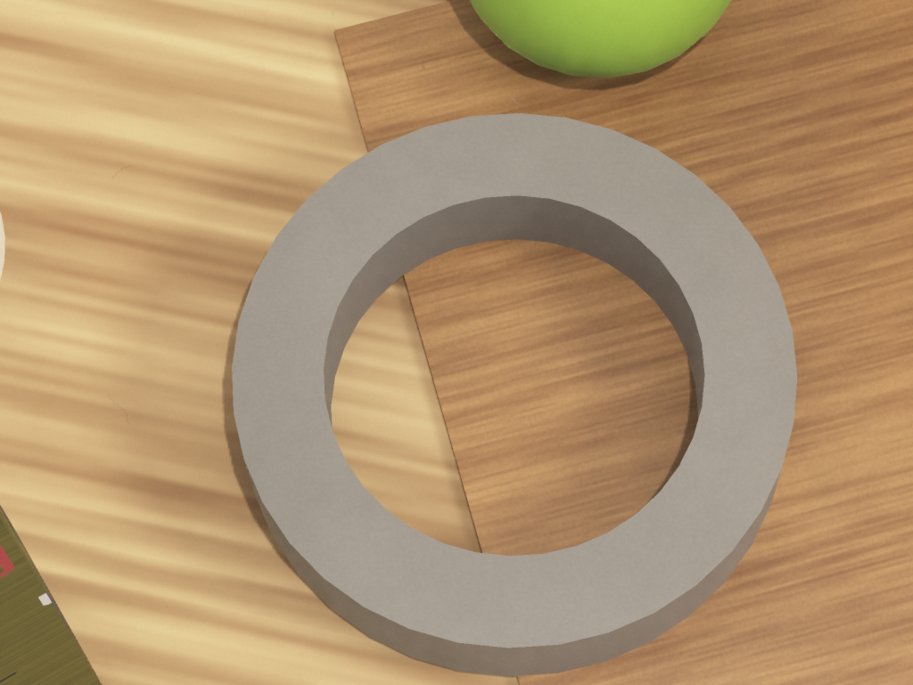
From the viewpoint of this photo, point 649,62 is 59.4 centimeters away.
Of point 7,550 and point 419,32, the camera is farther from point 419,32.
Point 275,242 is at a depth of 58.5 centimeters.
